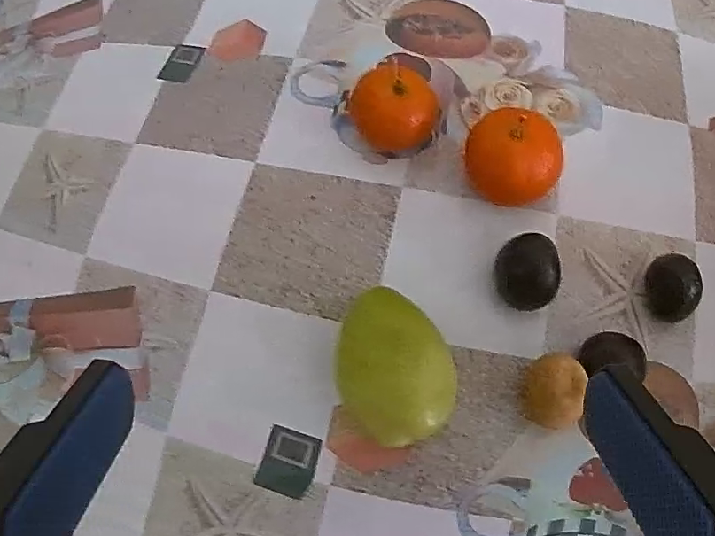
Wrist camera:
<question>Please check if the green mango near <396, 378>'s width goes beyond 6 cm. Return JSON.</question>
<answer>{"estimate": false}</answer>
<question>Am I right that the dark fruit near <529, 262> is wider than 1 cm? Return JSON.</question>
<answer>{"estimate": true}</answer>
